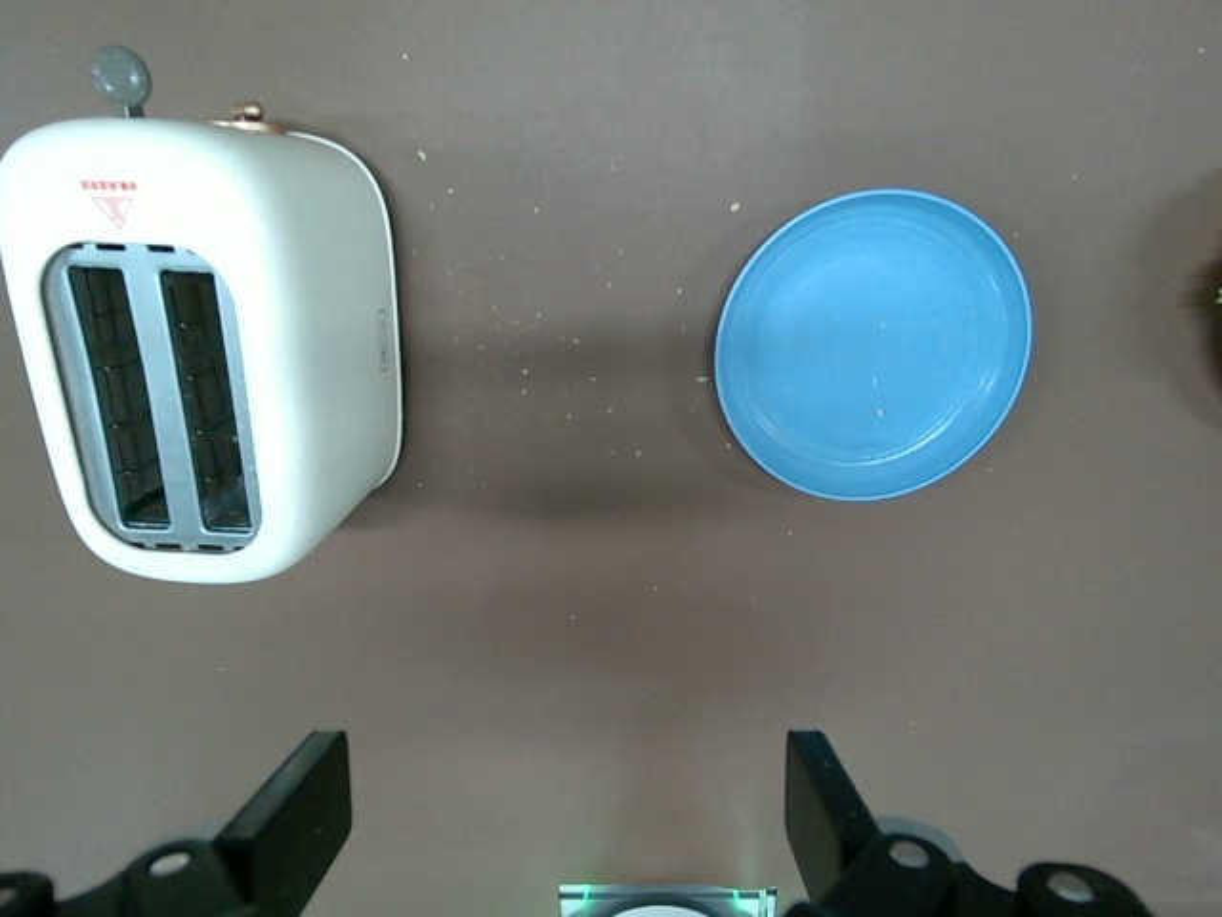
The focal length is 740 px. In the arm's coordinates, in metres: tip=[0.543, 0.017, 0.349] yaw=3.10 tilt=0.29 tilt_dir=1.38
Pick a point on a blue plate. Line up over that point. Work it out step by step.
Blue plate: at (875, 325)
Spot straight below the gripper: (623, 362)
Gap right in the picture ≈ 0.164 m
Gap up in the picture ≈ 0.024 m
Picture right, in the arm's axes = (cos(yaw), sin(yaw)) = (cos(3.10), sin(3.10)) = (-0.999, 0.042)
Picture up, in the arm's axes = (-sin(yaw), cos(yaw)) = (-0.042, -0.999)
Move = gap right × picture right + gap up × picture up = 0.164 × (-0.999, 0.042) + 0.024 × (-0.042, -0.999) = (-0.165, -0.017) m
New position = tip + move = (0.543, 0.017) + (-0.165, -0.017) = (0.378, 0.000) m
Distance to move = √((-0.165)² + (-0.017)²) = 0.166 m
Lined up already (within 0.02 m)? 0.166 ≥ 0.02, so no
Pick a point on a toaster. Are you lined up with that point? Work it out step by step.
Toaster: at (201, 268)
Spot straight below the gripper: (623, 362)
Gap right in the picture ≈ -0.181 m
Gap up in the picture ≈ 0.084 m
Picture right, in the arm's axes = (cos(yaw), sin(yaw)) = (cos(3.10), sin(3.10)) = (-0.999, 0.042)
Picture up, in the arm's axes = (-sin(yaw), cos(yaw)) = (-0.042, -0.999)
Move = gap right × picture right + gap up × picture up = -0.181 × (-0.999, 0.042) + 0.084 × (-0.042, -0.999) = (0.177, -0.092) m
New position = tip + move = (0.543, 0.017) + (0.177, -0.092) = (0.720, -0.075) m
Distance to move = √(0.177² + (-0.092)²) = 0.199 m
Lined up (within 0.02 m)? 0.199 ≥ 0.02, so no
